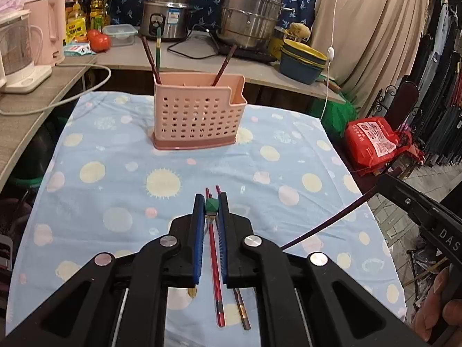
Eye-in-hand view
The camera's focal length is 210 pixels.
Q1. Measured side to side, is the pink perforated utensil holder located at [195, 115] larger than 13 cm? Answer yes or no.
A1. Yes

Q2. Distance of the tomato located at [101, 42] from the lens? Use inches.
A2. The depth is 27.5 in.

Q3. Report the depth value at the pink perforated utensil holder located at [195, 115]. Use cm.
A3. Estimated at 40.5 cm.

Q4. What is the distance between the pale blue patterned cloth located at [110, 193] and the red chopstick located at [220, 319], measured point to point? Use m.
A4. approx 0.266 m

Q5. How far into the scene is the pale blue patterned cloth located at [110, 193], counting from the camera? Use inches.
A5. Depth: 13.2 in.

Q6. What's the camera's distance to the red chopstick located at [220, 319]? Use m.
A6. Close to 0.211 m.

